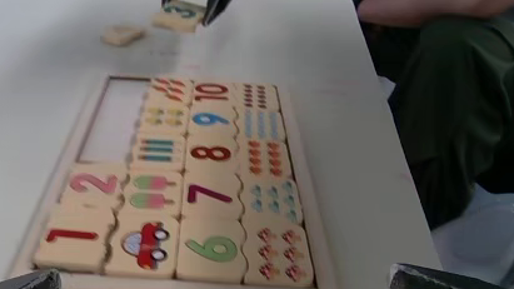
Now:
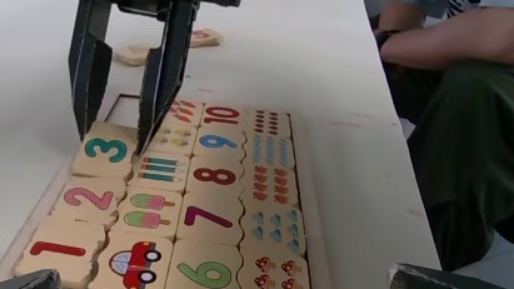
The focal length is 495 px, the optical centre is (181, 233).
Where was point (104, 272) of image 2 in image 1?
[118, 253]
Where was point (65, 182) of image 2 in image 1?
[69, 169]
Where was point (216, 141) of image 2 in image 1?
[209, 119]
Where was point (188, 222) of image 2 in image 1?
[190, 199]
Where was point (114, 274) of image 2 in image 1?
[127, 255]
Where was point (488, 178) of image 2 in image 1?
[467, 132]
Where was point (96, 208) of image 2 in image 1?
[103, 192]
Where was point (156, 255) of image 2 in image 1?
[165, 234]
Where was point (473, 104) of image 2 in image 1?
[450, 60]
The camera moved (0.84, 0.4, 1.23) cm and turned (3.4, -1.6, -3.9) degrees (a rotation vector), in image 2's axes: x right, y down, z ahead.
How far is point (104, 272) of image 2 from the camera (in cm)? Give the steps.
Same point in image 1: (118, 253)
Lens distortion: small
Corrected for the turn = (118, 253) rotated by (-3.4, 1.6, 3.9) degrees = (130, 279)
Shift in x = 130 - 104 = 26 px
Pixels from centre = 130 - 181 = -51 px
Depth = (focal length * move right - pixels from centre * move ahead) / shift = (495 * 0.84 - (-51) * 1.23) / 26 = (415.8 - (-62.73)) / 26 = 478.53 / 26 = 18.4 cm
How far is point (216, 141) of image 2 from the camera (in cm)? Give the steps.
Same point in image 1: (209, 119)
Lens distortion: small
Corrected for the turn = (209, 119) rotated by (-3.4, 1.6, 3.9) degrees = (229, 152)
Shift in x = 229 - 216 = 13 px
Pixels from centre = 229 - 181 = 48 px
Depth = (focal length * move right - pixels from centre * move ahead) / shift = (495 * 0.84 - 48 * 1.23) / 13 = (415.8 - 59.04) / 13 = 356.76 / 13 = 27.4 cm
